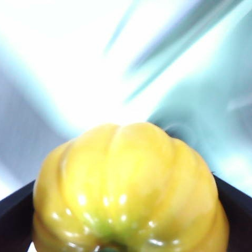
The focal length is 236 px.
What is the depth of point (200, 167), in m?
0.09
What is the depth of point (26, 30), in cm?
17.2
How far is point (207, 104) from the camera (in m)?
0.20
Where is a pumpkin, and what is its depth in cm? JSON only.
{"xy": [129, 192], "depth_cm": 7.9}
